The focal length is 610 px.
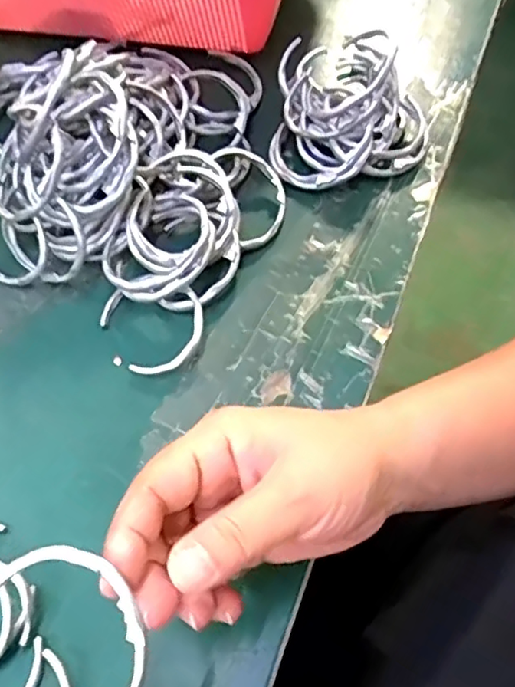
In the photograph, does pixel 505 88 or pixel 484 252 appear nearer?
pixel 484 252

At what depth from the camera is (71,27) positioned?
48.0 cm

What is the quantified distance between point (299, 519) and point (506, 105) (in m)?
1.506

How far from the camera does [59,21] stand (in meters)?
0.479

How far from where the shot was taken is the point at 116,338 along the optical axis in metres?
0.357

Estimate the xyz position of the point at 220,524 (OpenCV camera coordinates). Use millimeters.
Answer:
(-13, 65, 215)

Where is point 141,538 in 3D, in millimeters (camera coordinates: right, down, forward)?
(-42, 71, 218)

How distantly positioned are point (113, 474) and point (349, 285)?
0.173 m

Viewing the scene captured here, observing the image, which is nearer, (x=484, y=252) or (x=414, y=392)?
(x=414, y=392)

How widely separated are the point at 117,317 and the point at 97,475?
9.6 cm

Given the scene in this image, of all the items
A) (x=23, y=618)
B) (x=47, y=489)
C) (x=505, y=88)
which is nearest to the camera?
(x=23, y=618)

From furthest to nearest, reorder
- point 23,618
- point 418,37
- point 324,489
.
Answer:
1. point 418,37
2. point 23,618
3. point 324,489

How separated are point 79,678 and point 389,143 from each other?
0.352 metres

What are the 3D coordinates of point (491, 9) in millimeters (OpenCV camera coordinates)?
(181, -257, 484)

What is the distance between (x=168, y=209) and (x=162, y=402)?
0.121 meters

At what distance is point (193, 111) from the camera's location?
1.382 feet

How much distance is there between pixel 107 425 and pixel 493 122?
142.1 centimetres

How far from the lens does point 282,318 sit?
1.158ft

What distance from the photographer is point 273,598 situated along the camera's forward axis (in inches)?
11.01

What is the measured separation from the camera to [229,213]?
366 mm

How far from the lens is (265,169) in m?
0.397

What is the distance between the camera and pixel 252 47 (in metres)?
0.460

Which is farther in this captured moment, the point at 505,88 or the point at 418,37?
the point at 505,88
